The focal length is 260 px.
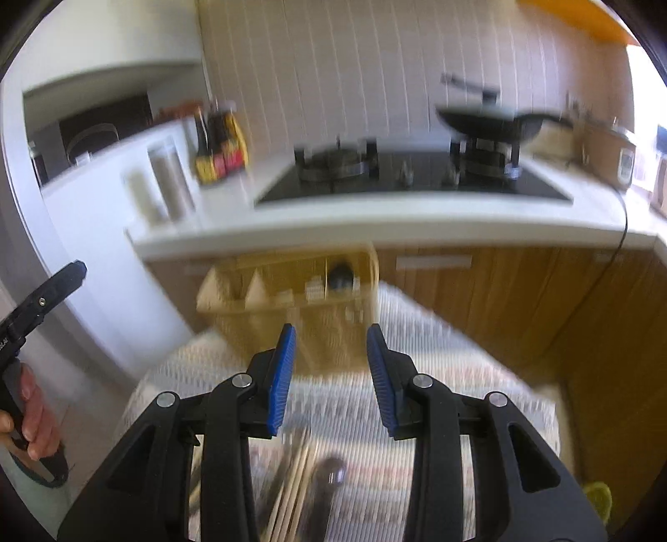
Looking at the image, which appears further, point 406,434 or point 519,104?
point 519,104

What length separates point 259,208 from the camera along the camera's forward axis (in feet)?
1.63

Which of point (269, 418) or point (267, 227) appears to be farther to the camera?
point (267, 227)

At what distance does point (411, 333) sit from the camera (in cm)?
33.5

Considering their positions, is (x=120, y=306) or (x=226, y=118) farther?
(x=226, y=118)

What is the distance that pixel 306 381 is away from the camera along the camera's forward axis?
0.31m

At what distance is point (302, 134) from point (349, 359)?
0.84 meters

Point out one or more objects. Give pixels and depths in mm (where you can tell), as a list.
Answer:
- patterned cloth (438, 375)
- blurred dark utensil (327, 479): 207 mm

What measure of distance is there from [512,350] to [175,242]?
3.008ft

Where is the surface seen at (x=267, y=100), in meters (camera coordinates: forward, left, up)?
(0.775, 0.238, 0.631)

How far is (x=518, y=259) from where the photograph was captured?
0.41 m

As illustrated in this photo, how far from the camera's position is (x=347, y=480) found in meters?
0.20

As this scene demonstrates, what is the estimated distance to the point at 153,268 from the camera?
56.5cm

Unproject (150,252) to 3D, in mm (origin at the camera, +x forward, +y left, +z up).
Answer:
(517, 450, 46)

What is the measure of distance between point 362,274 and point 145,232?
601 mm

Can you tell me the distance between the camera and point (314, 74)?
700mm

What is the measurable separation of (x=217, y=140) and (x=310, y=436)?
0.87 m

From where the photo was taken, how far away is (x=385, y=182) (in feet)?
1.67
